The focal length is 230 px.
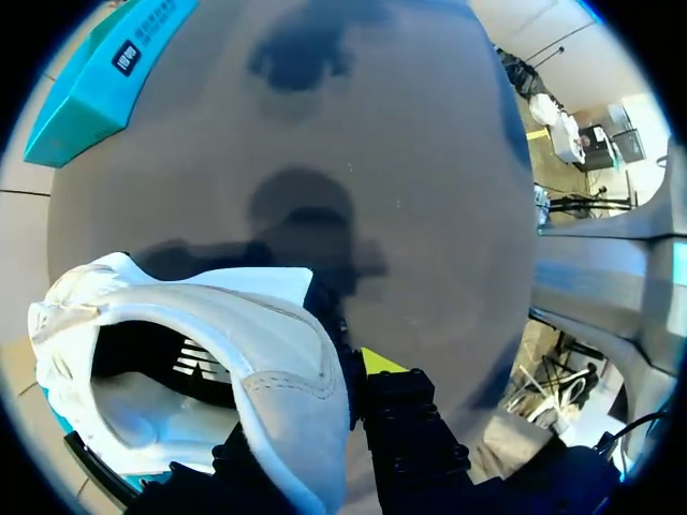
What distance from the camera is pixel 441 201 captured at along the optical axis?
0.773 feet

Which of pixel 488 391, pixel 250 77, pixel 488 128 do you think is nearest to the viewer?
pixel 250 77

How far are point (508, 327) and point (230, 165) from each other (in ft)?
1.406

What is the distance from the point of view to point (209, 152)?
200 mm

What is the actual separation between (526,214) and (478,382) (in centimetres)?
27.0

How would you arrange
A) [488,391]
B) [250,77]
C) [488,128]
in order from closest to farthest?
[250,77]
[488,128]
[488,391]

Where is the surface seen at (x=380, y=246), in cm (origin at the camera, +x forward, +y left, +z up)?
(23.2, -4.0, 1.7)

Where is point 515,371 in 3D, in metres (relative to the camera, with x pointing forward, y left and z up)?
(1.282, -1.418, -0.890)

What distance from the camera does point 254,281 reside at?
108 millimetres

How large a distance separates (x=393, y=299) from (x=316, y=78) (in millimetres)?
276

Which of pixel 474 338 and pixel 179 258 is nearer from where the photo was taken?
pixel 179 258

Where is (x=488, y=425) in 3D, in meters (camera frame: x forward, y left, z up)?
(0.294, -0.296, -0.328)

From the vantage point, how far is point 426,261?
24.0cm

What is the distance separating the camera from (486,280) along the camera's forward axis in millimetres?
253

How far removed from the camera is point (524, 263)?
0.857ft

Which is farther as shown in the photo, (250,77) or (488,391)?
(488,391)

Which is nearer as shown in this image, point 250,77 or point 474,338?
point 250,77

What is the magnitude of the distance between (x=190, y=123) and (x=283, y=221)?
0.596ft

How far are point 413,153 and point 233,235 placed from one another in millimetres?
215

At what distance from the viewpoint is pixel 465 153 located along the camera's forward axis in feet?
0.768

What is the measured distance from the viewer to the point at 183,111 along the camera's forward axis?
187mm

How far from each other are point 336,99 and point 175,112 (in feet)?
0.695

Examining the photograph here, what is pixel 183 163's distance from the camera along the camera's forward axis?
19.6cm
